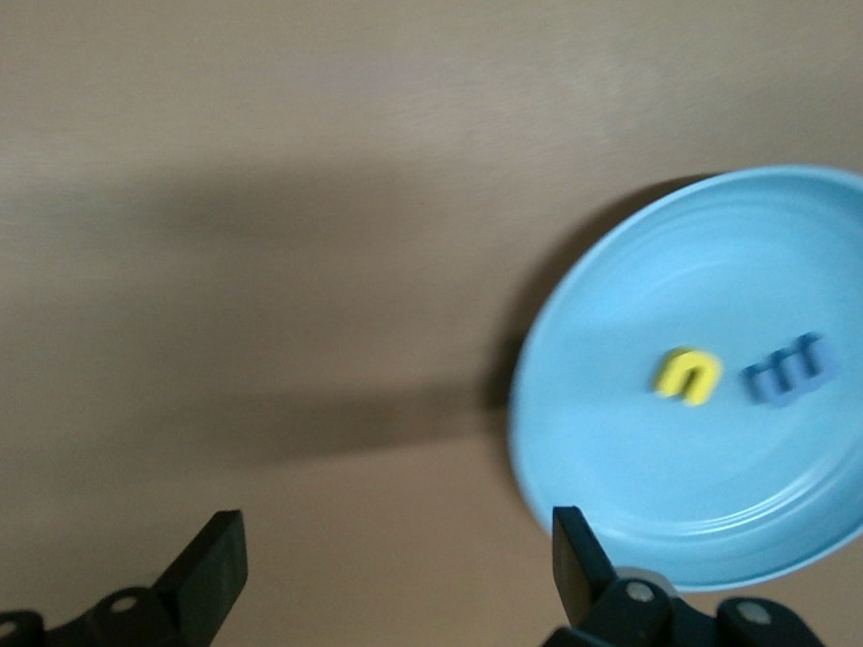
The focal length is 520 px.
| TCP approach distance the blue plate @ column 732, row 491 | 0.088 m |
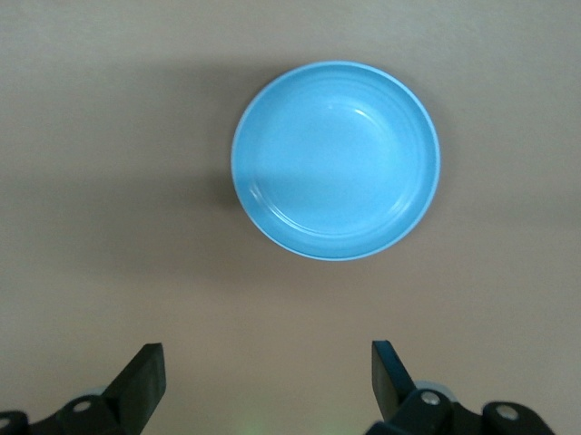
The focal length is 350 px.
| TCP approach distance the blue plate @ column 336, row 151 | 0.198 m |
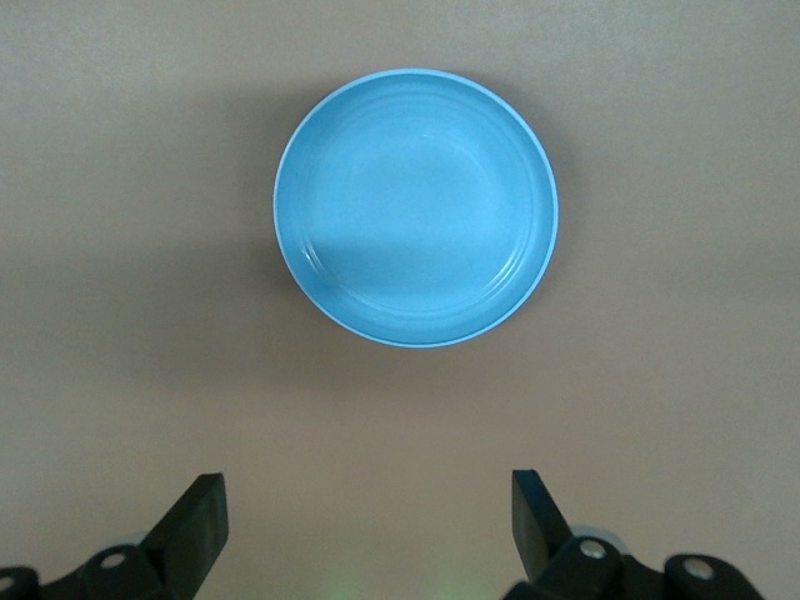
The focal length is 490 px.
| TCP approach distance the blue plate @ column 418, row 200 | 0.199 m |
